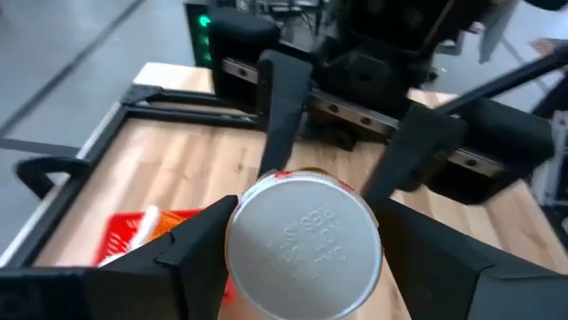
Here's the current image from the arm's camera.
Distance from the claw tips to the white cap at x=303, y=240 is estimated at 0.030 meters.
